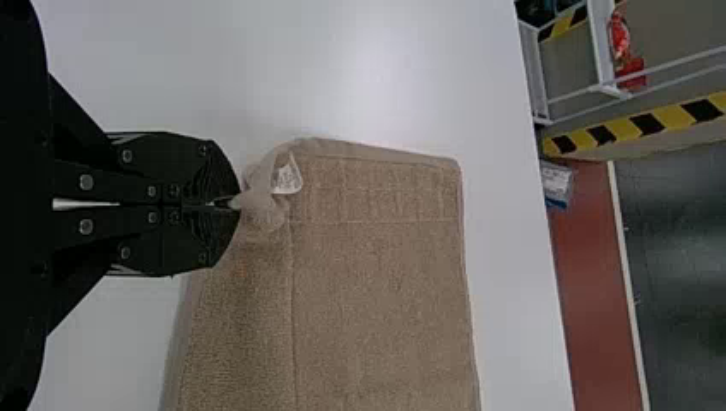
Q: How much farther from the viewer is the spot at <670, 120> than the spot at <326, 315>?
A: ~1321 mm
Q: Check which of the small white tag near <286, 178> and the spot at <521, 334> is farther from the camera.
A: the spot at <521, 334>
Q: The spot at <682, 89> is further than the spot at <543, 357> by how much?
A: ~1099 mm
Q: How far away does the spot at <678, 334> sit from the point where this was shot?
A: ~2943 mm
